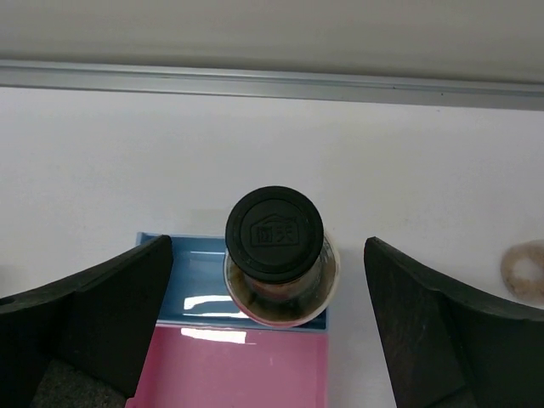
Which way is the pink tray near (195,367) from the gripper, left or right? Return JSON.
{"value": "left"}

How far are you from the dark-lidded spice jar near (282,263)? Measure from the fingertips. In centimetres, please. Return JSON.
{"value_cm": 5}

